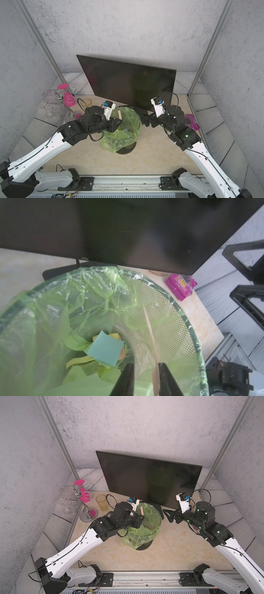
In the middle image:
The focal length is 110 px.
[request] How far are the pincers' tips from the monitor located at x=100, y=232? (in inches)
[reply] 8.1 in
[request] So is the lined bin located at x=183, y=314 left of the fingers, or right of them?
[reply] right
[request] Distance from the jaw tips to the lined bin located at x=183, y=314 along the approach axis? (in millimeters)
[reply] 90 mm
